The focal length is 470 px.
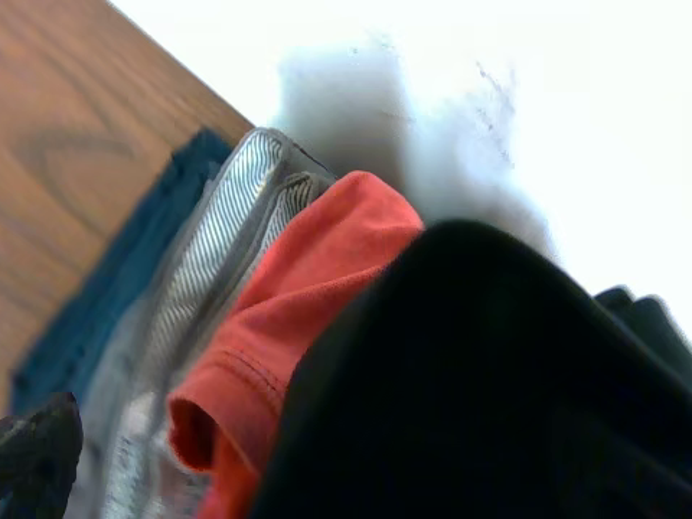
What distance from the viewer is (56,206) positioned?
22.4 centimetres

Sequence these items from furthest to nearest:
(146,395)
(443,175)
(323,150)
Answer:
(323,150)
(443,175)
(146,395)

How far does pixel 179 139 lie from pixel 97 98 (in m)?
0.047

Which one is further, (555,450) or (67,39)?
(67,39)

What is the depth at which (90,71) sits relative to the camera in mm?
240

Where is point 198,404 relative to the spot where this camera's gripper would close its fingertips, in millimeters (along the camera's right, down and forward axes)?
(-31, 3, 25)

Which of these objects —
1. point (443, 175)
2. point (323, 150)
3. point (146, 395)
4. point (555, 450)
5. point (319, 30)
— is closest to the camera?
point (555, 450)

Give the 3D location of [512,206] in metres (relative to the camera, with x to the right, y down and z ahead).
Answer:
(0.090, -0.029, 0.262)

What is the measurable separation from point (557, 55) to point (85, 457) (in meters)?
0.225

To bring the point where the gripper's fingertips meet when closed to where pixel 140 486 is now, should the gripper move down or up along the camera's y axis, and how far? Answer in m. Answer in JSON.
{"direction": "down", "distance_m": 0.044}

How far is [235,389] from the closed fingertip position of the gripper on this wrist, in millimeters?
34

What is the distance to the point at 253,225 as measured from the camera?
18.6 cm

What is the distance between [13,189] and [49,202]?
0.054ft

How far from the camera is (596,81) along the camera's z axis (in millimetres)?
182

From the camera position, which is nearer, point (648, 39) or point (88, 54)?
point (648, 39)

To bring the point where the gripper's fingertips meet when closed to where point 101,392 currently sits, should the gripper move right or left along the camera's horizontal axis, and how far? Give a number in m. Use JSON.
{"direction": "left", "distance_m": 0.083}

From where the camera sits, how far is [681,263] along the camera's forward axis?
25.0 centimetres

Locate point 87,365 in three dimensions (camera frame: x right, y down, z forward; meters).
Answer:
(-0.104, 0.043, 0.180)

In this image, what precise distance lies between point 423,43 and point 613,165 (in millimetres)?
99

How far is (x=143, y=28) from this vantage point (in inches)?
9.87

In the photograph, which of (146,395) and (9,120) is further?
(9,120)

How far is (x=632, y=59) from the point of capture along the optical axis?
170 mm

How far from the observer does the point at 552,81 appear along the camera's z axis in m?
0.188

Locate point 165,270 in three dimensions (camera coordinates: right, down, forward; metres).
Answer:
(-0.073, 0.004, 0.183)

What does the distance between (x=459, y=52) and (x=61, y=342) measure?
21.4 cm

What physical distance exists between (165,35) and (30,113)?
81 millimetres

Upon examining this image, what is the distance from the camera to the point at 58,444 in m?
0.084
